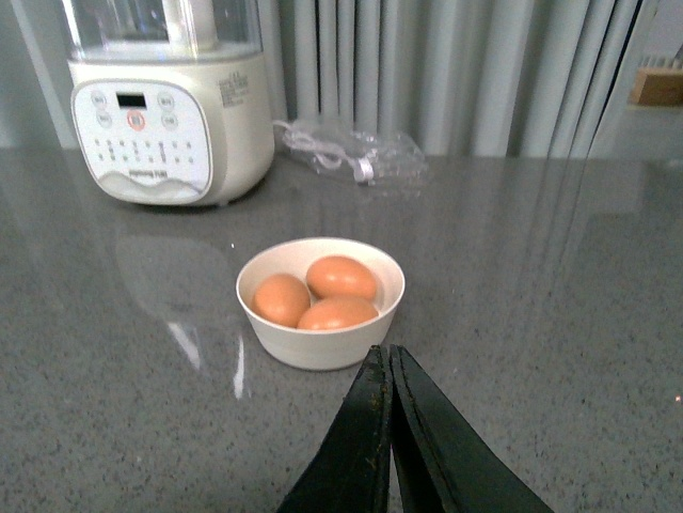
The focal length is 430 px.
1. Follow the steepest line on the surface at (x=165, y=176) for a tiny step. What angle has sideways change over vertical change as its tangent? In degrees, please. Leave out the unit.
2
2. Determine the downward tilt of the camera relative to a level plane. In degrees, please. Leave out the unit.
30
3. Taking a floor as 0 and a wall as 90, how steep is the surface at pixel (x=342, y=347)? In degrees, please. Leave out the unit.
76
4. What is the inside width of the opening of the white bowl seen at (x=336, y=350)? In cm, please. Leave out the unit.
11.0
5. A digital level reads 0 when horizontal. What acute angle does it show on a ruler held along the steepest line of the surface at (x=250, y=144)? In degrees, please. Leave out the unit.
89
